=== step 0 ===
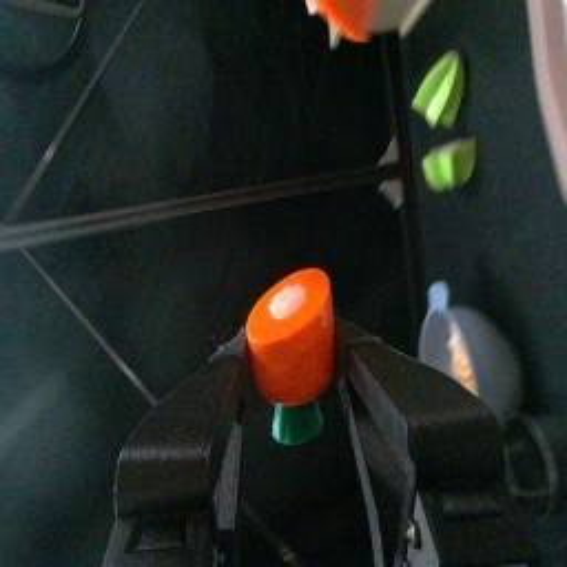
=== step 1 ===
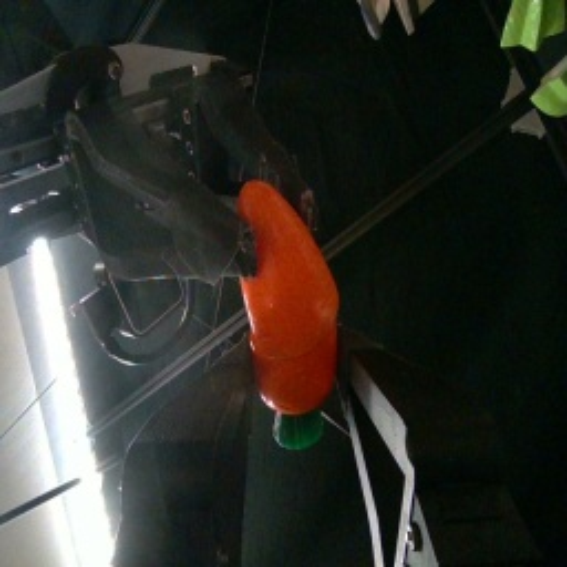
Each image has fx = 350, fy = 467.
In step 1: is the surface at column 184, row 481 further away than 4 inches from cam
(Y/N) N.
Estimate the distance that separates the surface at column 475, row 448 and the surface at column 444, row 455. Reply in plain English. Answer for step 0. The distance is about 0.3 inches.
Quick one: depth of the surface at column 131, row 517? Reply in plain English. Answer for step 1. Its depth is about 2.7 inches.
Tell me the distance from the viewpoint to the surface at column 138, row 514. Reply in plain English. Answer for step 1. About 2.7 inches.
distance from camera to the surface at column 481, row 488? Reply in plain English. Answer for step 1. It's roughly 2.8 inches from the lens.
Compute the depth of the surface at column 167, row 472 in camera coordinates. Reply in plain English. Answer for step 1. I'd say 2.7 inches.
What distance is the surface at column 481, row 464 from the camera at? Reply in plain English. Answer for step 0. Estimated at 2.8 inches.
